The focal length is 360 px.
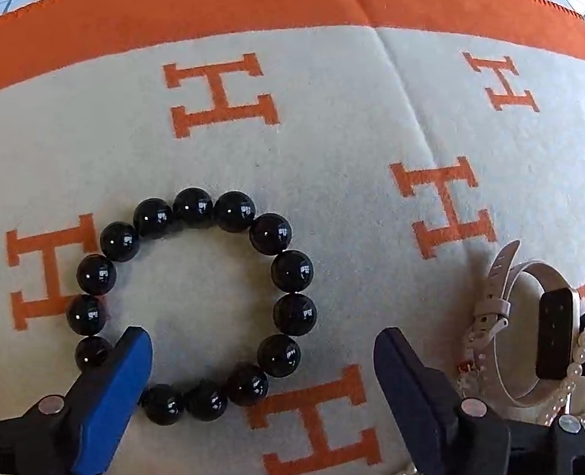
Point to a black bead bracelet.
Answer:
[196,304]

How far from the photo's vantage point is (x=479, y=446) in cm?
6.1

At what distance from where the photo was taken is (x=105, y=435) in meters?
0.07

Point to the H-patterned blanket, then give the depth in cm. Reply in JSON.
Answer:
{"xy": [319, 122], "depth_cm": 15.5}

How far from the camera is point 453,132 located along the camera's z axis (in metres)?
0.17

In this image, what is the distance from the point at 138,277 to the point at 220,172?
0.05 meters

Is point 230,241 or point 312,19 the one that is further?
point 312,19

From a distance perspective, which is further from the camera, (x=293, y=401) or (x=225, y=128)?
(x=225, y=128)

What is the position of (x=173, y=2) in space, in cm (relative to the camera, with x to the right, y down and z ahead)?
(-6.3, -13.2, 16.4)

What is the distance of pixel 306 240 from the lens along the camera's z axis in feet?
0.46

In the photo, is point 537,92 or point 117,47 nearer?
point 117,47

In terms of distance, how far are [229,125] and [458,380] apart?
147 mm

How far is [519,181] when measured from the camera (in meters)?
0.17

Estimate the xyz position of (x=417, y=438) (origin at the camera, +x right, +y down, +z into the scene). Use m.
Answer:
(0.033, 0.051, 0.079)

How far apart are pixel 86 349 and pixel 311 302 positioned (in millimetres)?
82

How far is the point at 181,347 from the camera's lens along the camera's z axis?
124mm

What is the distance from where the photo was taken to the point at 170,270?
13.1 cm

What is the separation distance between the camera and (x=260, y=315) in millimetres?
132

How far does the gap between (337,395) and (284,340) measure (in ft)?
0.11
